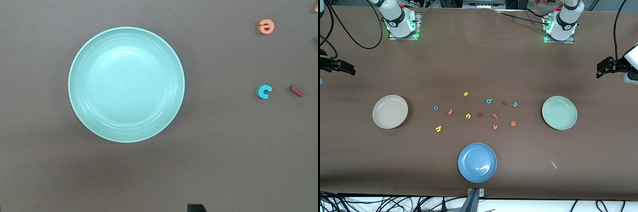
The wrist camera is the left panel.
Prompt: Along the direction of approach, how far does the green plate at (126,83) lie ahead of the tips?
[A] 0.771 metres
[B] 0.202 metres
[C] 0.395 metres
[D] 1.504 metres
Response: C

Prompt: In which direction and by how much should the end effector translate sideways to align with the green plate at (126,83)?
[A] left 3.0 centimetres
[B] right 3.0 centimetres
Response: B

